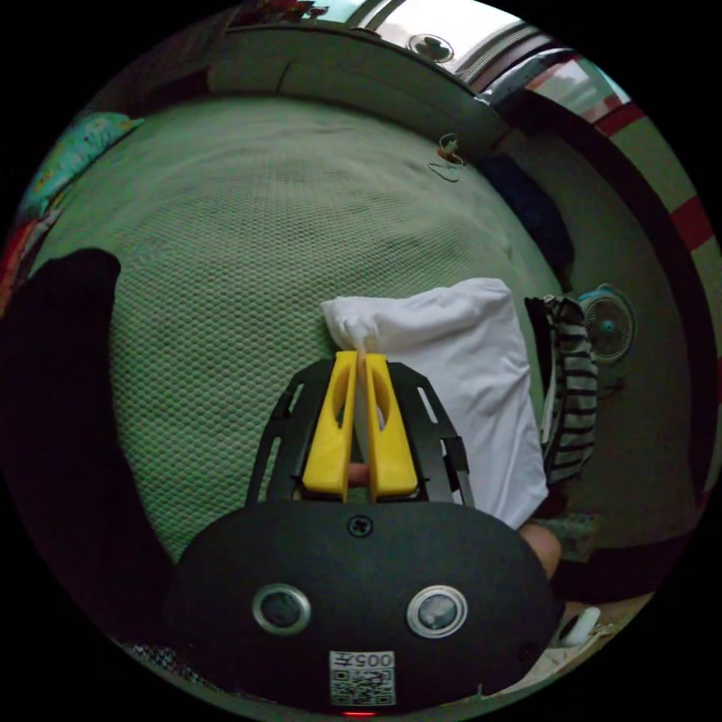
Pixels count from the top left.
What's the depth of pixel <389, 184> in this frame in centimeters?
37.3 centimeters
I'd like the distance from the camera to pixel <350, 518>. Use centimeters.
4.8 centimeters
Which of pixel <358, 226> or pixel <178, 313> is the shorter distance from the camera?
Pixel <178, 313>
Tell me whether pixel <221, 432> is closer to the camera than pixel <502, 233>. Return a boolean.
True
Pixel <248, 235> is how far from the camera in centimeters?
20.7 centimeters
